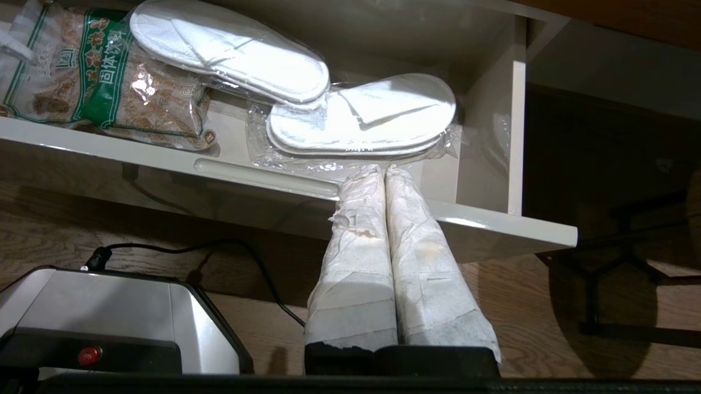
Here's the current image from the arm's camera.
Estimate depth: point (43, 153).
12.1 in.
